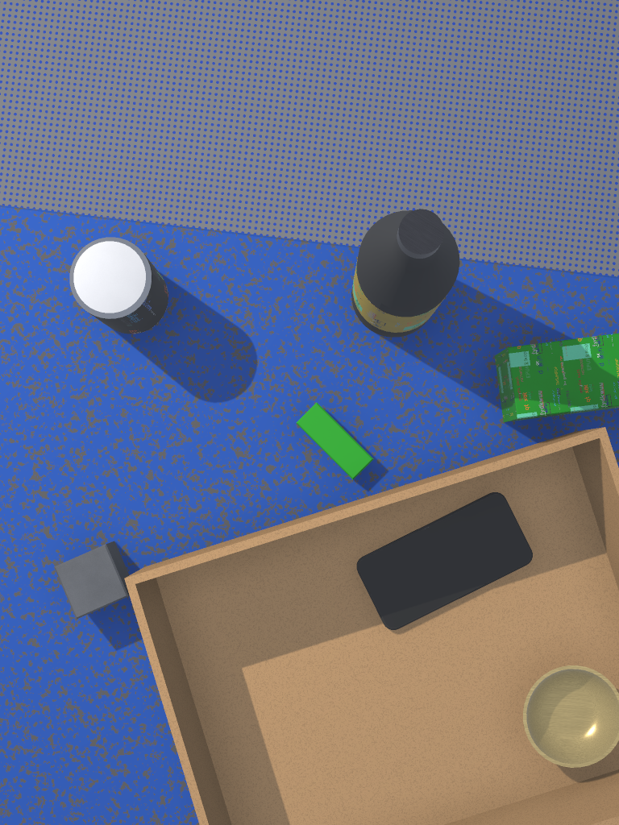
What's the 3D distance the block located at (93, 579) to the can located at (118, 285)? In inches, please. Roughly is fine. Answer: About 10 inches
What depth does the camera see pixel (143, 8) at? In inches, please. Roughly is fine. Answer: About 83 inches
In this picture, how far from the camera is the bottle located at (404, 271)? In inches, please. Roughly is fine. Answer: About 35 inches
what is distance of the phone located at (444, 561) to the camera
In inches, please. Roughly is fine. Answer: About 44 inches
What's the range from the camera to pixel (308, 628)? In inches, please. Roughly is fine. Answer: About 44 inches
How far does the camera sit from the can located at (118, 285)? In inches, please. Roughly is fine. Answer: About 40 inches
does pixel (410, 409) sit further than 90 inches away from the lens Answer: No
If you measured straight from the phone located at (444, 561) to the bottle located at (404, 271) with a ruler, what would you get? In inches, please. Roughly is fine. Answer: About 12 inches
